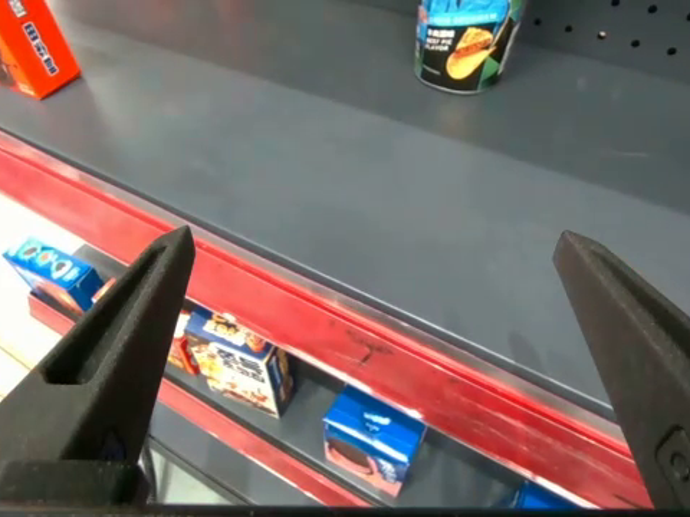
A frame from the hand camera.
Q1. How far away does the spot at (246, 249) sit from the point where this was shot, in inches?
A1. 9.6 inches

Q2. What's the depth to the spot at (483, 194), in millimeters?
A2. 280 millimeters

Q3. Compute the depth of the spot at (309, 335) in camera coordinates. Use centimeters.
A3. 24.0 centimeters

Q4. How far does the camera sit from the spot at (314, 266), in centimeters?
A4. 24.1 centimeters

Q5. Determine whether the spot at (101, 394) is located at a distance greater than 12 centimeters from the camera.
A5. no

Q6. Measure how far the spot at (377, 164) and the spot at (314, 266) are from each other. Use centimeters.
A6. 8.3 centimeters

